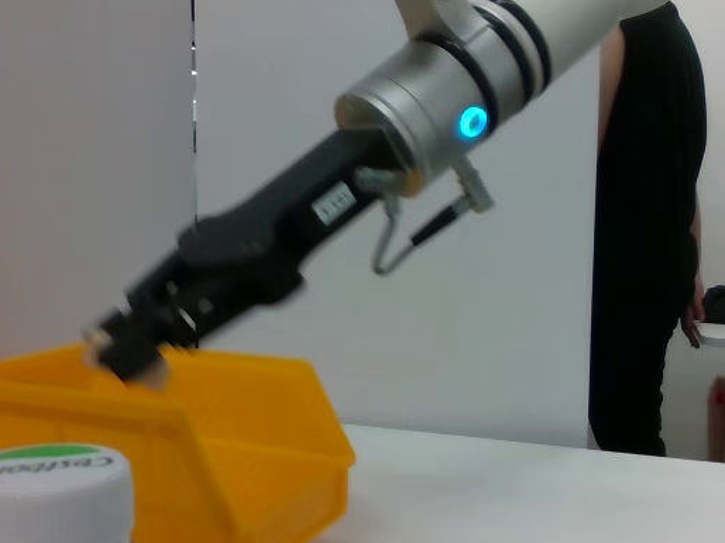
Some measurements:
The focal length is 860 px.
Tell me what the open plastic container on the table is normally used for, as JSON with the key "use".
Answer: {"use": "storing and sorting small items"}
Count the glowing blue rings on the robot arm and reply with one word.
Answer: One
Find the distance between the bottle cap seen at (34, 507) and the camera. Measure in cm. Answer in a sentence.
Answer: That's 14.3 centimeters.
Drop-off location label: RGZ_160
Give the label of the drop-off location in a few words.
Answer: RGZ_160
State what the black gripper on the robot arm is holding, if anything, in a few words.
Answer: Nothing clearly visible
